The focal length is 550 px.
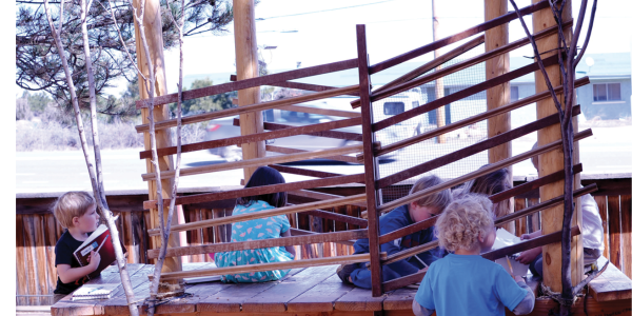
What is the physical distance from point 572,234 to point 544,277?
268mm

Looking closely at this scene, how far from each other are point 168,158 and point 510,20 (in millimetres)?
1820

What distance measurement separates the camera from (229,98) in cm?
2292

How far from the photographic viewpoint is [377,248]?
2.61 meters

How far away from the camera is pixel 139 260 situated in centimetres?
518

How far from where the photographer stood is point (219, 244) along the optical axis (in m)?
2.84

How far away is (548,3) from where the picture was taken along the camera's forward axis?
7.97 feet

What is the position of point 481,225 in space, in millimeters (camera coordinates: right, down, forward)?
(634, 259, 2119)

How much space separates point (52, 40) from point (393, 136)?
3395mm

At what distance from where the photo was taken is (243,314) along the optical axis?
9.00ft

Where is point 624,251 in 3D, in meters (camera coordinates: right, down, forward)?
(2.45, 0.74, 4.41)

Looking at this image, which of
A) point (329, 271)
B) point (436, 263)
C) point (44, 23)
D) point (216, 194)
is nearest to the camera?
point (436, 263)

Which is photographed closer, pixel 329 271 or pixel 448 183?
pixel 448 183

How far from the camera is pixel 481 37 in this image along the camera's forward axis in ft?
10.2

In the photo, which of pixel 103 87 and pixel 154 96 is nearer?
pixel 154 96

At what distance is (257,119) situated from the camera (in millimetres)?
3951

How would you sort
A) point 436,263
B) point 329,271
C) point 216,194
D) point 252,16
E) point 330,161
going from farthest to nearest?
point 330,161 → point 252,16 → point 329,271 → point 216,194 → point 436,263

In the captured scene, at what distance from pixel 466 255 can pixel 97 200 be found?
1578mm

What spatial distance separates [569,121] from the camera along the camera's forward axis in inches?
91.6

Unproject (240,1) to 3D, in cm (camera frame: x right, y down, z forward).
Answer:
(-52, -109, 386)

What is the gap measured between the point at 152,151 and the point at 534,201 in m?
3.13

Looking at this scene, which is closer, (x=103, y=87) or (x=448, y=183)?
(x=448, y=183)

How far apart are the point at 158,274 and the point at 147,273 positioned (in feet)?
3.05
